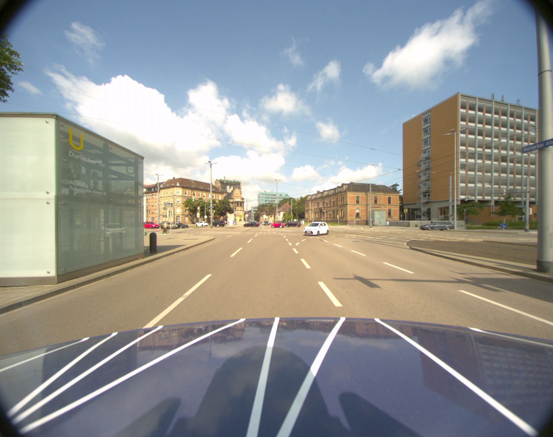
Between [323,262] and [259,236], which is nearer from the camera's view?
[323,262]

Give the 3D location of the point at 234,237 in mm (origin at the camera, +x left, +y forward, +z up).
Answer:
(4528, 20454, -1763)

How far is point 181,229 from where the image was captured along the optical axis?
3618 centimetres

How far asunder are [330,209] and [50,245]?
7281 cm

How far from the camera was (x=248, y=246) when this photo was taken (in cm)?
1294

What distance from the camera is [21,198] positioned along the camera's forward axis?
4.37 metres

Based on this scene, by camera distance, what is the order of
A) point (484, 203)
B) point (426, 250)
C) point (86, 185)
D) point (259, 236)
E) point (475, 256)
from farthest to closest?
point (484, 203) → point (259, 236) → point (426, 250) → point (475, 256) → point (86, 185)

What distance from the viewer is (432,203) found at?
63.1 metres

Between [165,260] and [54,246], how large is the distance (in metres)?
4.42

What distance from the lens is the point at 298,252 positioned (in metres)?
9.99

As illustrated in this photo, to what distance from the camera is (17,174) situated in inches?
172

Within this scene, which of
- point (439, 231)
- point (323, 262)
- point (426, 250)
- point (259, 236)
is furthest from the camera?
point (439, 231)

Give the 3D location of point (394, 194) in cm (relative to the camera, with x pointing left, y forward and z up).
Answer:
(-3837, 6359, 865)

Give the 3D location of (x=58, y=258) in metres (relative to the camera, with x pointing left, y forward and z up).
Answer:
(5.40, 4.80, -0.94)

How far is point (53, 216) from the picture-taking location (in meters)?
4.66

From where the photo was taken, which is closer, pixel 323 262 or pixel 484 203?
pixel 323 262

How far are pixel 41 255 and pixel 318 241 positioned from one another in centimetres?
1385

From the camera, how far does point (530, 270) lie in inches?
247

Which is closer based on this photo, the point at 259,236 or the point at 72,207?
the point at 72,207

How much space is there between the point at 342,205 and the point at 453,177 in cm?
3201

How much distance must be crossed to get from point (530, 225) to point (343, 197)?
38291mm

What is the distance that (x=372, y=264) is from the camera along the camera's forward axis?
7.42 meters

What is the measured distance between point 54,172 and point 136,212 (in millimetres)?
3052
